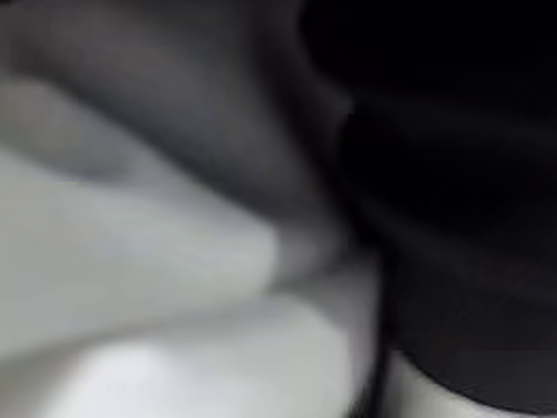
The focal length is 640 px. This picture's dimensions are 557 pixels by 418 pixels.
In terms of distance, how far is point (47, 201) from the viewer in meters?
0.075

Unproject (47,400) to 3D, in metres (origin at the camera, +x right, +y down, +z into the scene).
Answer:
(-0.025, 0.020, 0.066)

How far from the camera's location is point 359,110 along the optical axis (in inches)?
3.10

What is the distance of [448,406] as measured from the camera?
0.258 feet

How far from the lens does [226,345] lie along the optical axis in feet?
0.247

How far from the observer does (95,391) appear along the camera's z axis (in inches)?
2.64

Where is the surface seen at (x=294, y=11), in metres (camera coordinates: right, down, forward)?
(0.002, -0.024, 0.086)

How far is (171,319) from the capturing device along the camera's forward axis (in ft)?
0.247

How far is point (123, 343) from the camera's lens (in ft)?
0.235

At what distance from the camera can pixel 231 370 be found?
0.075m

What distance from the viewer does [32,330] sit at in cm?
7.1

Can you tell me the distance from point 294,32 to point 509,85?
30mm

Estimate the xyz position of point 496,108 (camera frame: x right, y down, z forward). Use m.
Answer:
(0.021, -0.009, 0.065)
